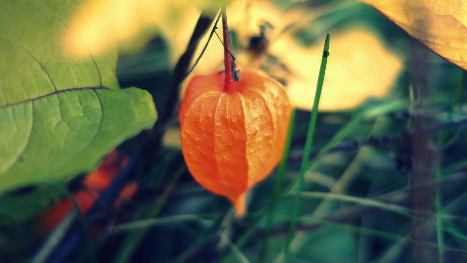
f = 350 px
In this image, which is closer: the orange physalis lantern near column 232, row 129 or the thin green stalk near column 308, row 146?
the orange physalis lantern

With the gripper opened to 0.59 in, will the orange physalis lantern near column 232, row 129 fit between the fingers? Write 1 for yes and 0 for no.
0

Give the true size of the reddish stem of lantern near column 227, row 53 along its longest axis. Roughly is fine.
1 in

Where along the depth axis is the reddish stem of lantern near column 227, row 53, counting from the camera? Roughly is fine.
5 in

